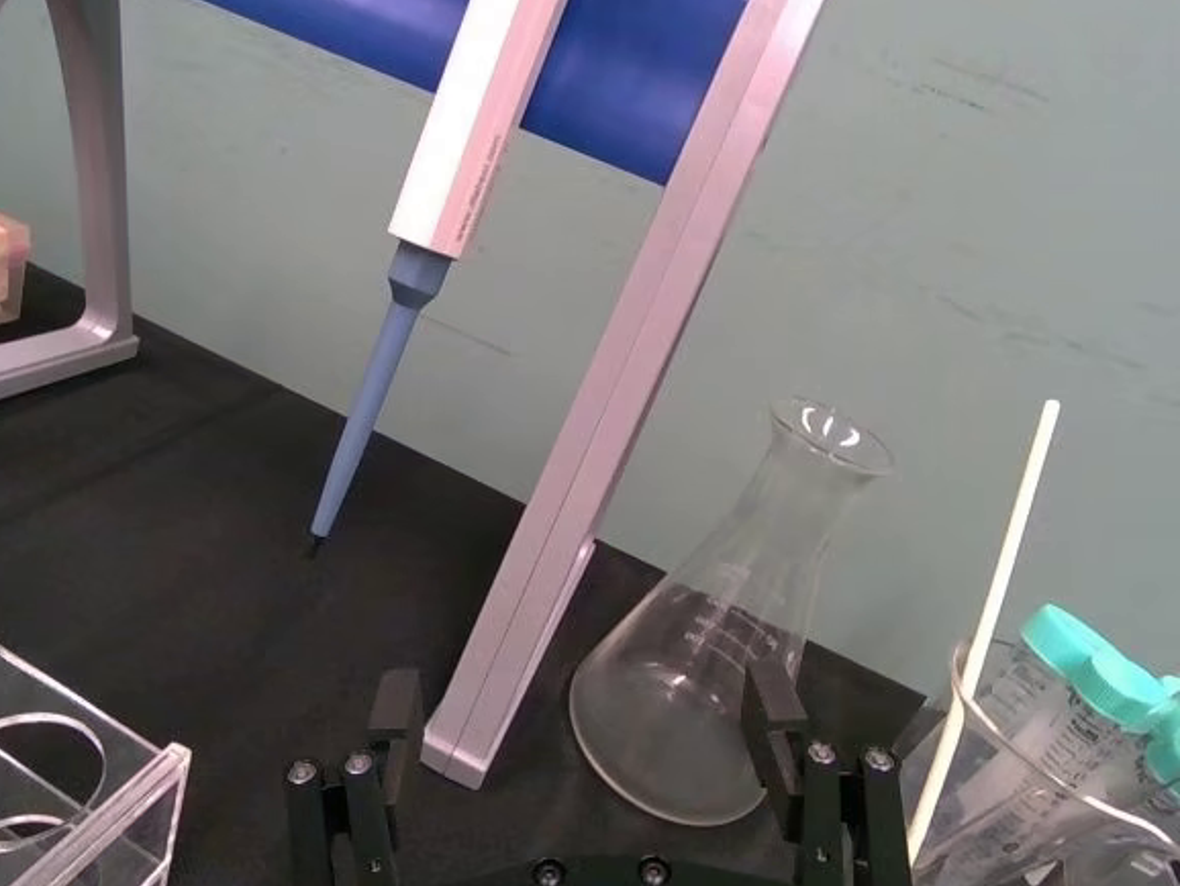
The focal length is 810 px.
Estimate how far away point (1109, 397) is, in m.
0.557
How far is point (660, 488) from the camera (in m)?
0.690
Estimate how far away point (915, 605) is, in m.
0.648
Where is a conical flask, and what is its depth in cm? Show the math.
Position in the image: (660, 686)
Edge pixels: (641, 805), (800, 398)
Size in pixels = √((800 − 641)² + (805 − 398)²) = 437 px
Physical size ≈ 15.5 cm
Distance = focal length × physical size / size in pixels = 810 × 15.5 / 437 = 28.7 cm
